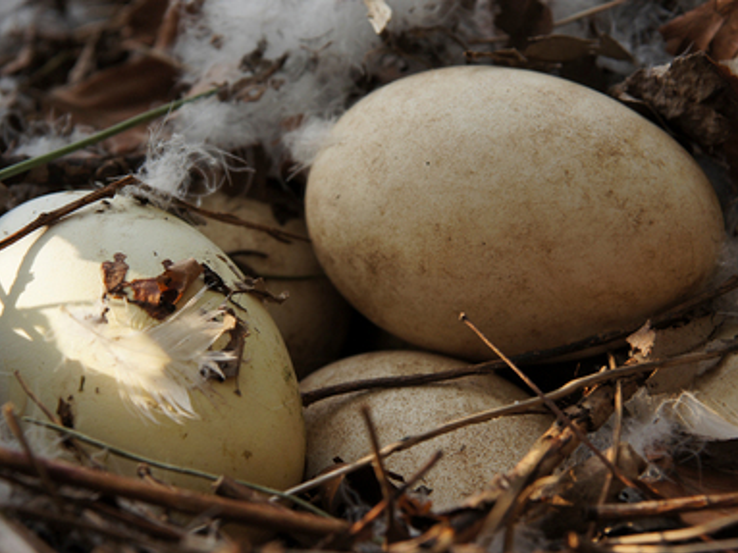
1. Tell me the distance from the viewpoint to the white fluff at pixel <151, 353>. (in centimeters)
17.2 centimeters.
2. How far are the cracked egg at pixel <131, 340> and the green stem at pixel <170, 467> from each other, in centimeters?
2.7 centimeters.
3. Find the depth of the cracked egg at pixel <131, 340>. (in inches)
6.8 inches.
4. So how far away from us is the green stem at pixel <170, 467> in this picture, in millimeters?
161 millimeters.
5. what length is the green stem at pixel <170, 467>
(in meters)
0.060 meters.
